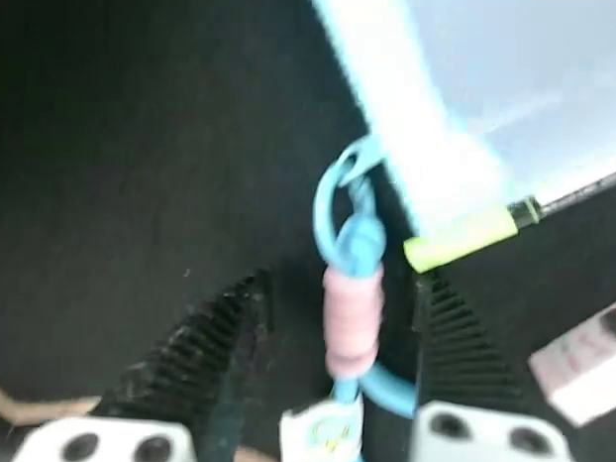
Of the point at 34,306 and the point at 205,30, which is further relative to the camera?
the point at 34,306

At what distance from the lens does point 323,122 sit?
109mm

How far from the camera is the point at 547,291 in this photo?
13.0cm

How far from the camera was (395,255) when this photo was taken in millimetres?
128

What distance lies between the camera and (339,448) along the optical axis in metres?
0.151

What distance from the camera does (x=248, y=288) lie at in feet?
0.383

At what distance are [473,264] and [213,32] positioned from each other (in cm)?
9.0

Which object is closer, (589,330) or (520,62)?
(520,62)

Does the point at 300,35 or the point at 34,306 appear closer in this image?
the point at 300,35

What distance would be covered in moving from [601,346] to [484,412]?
0.067 m

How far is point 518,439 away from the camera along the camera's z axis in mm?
78

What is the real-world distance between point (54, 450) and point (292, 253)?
0.237 ft

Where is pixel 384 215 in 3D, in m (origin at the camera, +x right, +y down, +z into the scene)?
(0.021, -0.004, 0.123)

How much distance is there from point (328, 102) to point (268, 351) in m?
0.081

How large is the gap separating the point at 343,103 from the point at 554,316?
89mm

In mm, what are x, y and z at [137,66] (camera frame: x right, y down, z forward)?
(-40, -38, 104)

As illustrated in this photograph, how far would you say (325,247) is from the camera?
0.120m

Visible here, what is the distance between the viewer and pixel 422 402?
0.281 feet

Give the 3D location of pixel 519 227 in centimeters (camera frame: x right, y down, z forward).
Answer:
(5.5, -0.1, 11.9)

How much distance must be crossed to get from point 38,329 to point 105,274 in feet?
0.114

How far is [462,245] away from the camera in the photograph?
0.118 metres
